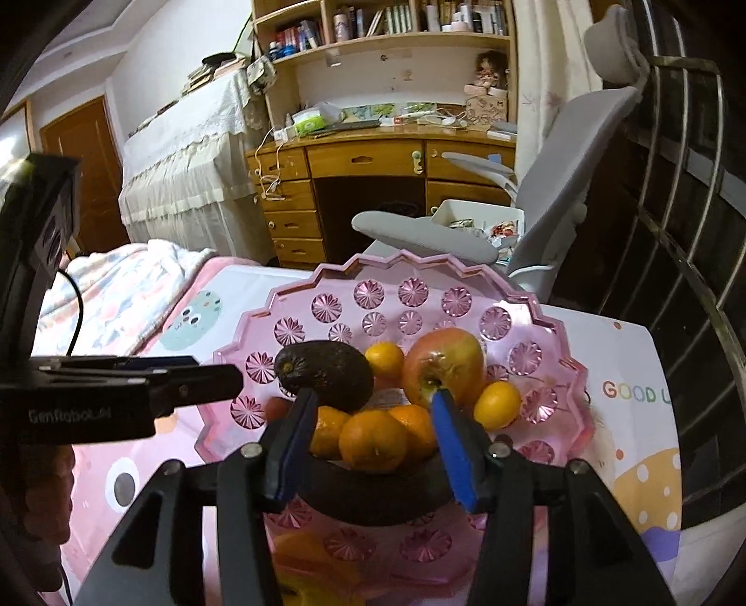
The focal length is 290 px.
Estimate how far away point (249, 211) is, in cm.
133.0
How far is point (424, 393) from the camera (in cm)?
19.3
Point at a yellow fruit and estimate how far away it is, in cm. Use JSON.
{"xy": [498, 404], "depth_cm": 17.5}
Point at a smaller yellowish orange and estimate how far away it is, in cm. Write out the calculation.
Position in the image: (384, 356)
Edges: (378, 342), (395, 378)
Size in pixels = √((395 − 378)² + (378 − 342)²) = 40 px
Physical size ≈ 3.4 cm
Distance from the camera = focal length × physical size / size in pixels = 290 × 3.4 / 40 = 24.6 cm
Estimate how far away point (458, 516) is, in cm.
13.6
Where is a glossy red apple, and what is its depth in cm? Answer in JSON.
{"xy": [446, 358], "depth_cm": 18.5}
